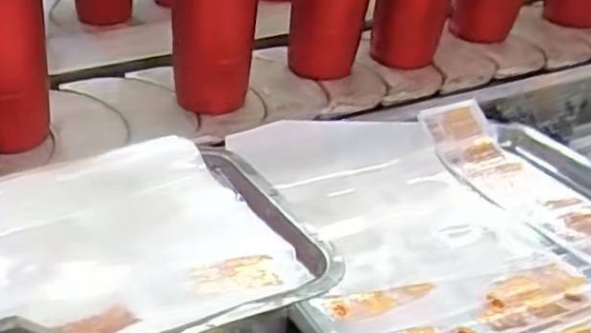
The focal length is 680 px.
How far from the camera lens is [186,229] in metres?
0.50

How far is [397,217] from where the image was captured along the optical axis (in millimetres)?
600

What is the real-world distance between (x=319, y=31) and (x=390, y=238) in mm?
276

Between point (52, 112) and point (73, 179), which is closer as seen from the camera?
point (73, 179)

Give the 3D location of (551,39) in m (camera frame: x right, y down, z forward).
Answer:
(0.316, -0.159, 0.931)

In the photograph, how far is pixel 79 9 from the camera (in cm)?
85.8

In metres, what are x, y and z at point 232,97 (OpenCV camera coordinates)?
(-0.065, -0.070, 0.690)

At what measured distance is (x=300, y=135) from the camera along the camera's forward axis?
2.022 feet

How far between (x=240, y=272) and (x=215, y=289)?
25 mm

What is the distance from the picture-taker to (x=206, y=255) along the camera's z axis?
47.9cm

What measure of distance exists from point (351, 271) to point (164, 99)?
29.0cm

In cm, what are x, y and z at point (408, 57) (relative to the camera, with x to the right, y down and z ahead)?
(12.7, -12.6, 82.6)

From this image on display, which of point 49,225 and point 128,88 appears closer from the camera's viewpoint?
point 49,225

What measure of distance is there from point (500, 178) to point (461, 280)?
0.494 feet

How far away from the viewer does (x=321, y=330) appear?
475 mm

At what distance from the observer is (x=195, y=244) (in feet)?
1.60

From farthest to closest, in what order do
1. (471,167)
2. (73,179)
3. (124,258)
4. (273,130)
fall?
(471,167)
(273,130)
(73,179)
(124,258)

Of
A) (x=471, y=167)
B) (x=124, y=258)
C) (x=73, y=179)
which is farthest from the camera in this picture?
(x=471, y=167)

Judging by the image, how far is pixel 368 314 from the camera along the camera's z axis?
0.51 metres

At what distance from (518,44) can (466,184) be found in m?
0.30

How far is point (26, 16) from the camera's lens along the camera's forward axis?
555 mm

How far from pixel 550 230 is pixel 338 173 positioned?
0.591 feet
